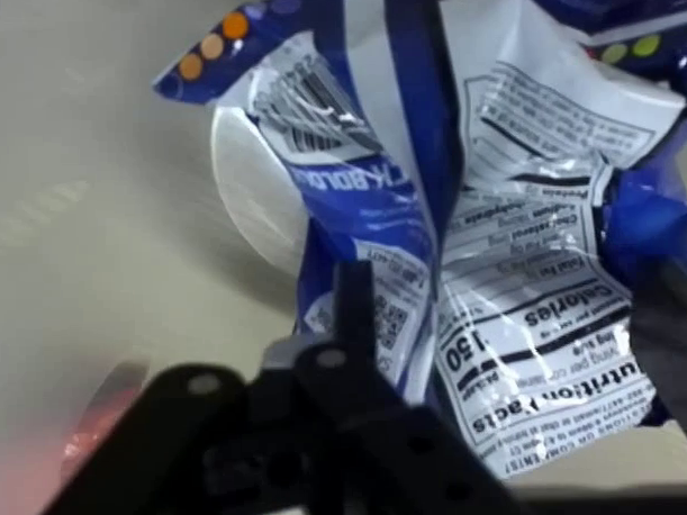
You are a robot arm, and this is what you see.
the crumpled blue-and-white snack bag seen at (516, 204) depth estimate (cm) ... 17
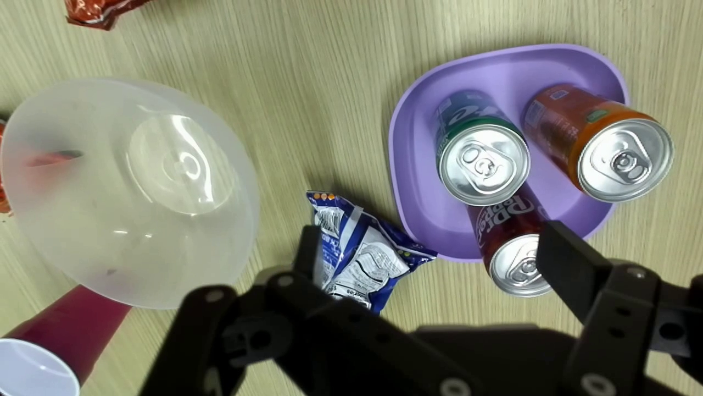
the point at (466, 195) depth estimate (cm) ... 27
